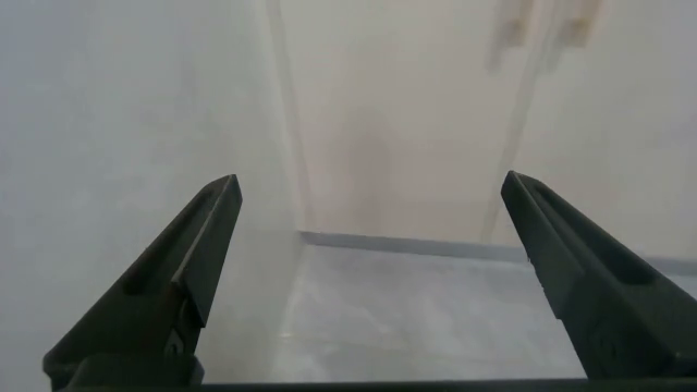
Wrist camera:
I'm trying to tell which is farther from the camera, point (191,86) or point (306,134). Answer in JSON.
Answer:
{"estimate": "point (306,134)"}
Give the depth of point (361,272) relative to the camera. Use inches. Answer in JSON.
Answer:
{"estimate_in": 35}
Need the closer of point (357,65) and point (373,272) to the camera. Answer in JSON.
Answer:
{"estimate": "point (357,65)"}
